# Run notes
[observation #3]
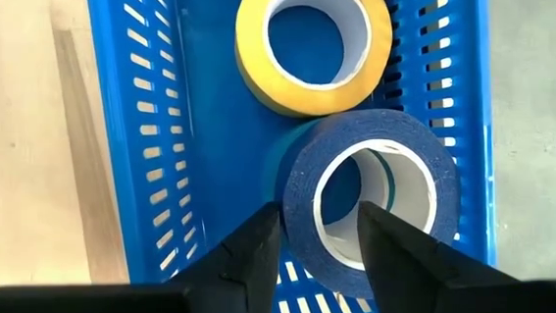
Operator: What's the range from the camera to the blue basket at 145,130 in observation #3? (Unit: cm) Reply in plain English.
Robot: I'd say 9.7 centimeters.
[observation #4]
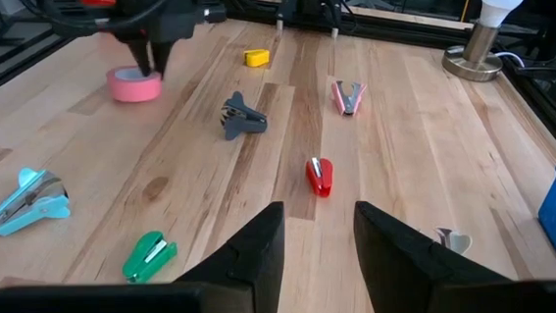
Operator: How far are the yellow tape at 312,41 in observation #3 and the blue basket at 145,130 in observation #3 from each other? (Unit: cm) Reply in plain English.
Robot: 8.6 centimeters
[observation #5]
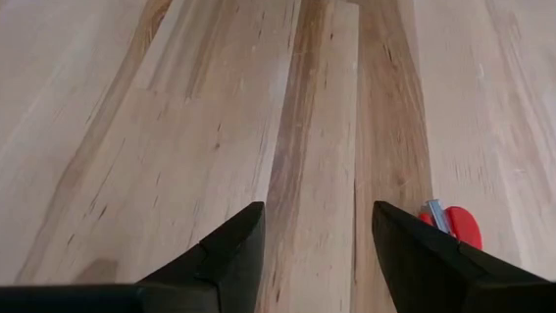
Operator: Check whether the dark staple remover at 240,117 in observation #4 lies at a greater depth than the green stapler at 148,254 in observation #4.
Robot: yes
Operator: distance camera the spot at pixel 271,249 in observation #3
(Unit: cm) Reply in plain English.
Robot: Its depth is about 8.3 centimeters.
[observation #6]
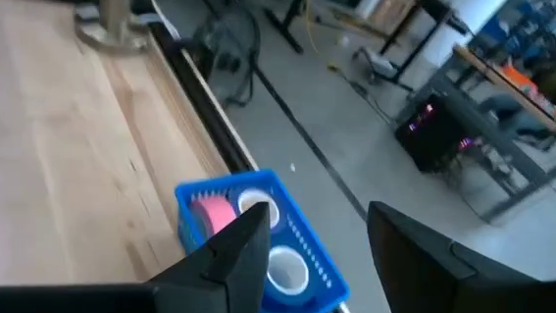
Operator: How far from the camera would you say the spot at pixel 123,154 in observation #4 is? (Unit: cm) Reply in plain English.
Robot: About 33.4 centimeters from the camera.
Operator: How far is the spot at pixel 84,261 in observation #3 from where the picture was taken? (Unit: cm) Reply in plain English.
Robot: It's roughly 13.7 centimeters from the lens.
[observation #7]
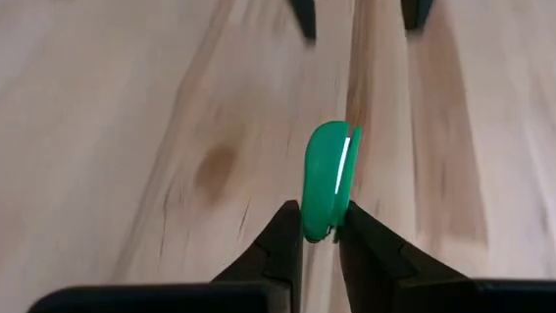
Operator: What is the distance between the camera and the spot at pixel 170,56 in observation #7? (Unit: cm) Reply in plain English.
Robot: The spot at pixel 170,56 in observation #7 sits about 19.6 centimeters away.
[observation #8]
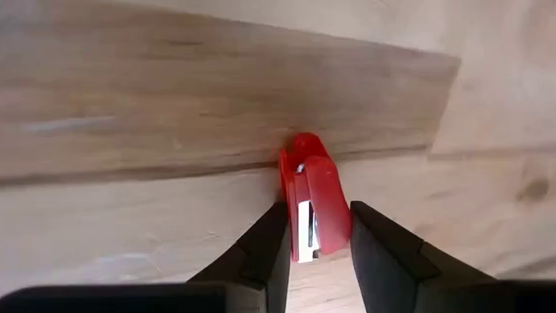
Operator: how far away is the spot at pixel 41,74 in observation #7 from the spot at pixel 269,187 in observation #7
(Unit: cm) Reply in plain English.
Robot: Best guess: 13.8 centimeters.
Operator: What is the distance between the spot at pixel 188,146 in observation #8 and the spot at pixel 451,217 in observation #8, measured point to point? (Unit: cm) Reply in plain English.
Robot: Estimated: 13.5 centimeters.
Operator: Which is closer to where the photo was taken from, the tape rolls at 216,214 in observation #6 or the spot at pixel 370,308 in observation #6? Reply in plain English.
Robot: Pretty sure it's the tape rolls at 216,214 in observation #6.
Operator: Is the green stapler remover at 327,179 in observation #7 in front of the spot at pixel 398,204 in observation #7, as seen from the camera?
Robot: yes
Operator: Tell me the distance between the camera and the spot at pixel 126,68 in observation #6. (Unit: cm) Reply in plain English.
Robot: 44.7 centimeters or so.
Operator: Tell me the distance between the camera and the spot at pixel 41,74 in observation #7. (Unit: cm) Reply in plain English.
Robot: Roughly 17.6 centimeters from the viewpoint.
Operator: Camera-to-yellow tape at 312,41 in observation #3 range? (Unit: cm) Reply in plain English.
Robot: That's 14.5 centimeters.
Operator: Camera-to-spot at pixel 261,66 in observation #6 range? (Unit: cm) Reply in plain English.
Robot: It's about 254.3 centimeters away.
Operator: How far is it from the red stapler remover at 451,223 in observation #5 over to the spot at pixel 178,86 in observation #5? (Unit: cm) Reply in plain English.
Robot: Looks like 16.3 centimeters.
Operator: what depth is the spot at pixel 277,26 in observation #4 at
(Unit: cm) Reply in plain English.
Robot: Around 60.3 centimeters.
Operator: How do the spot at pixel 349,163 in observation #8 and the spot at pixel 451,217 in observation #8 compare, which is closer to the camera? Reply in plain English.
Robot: That's the spot at pixel 349,163 in observation #8.
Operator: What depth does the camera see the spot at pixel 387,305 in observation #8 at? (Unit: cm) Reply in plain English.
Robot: The camera is 7.1 centimeters from the spot at pixel 387,305 in observation #8.
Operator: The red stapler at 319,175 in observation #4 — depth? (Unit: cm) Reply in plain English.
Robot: Roughly 31.2 centimeters.
